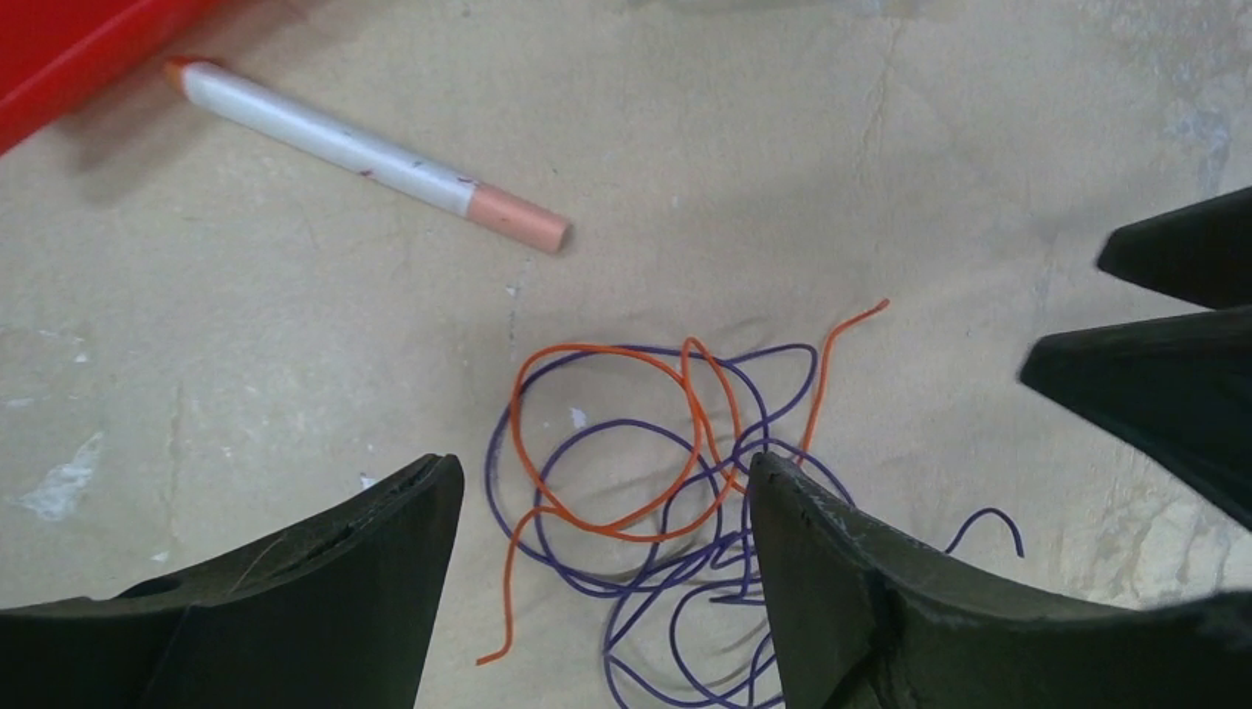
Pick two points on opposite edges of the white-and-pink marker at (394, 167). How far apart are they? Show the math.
True size ~ 12.3 cm
Opposite edges: (166, 67), (562, 241)
Size in the image = sqrt((562 - 166)**2 + (241 - 67)**2) = 433 px
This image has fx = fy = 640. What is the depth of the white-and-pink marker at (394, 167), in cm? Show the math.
Depth = focal length * true size / size in the image = 640 * 12.3 / 433 = 18.2 cm
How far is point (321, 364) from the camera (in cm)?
20.1
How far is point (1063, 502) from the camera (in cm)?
25.5
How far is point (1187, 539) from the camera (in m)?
0.27
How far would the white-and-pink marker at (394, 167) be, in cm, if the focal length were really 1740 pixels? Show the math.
Depth = focal length * true size / size in the image = 1740 * 12.3 / 433 = 49.4 cm
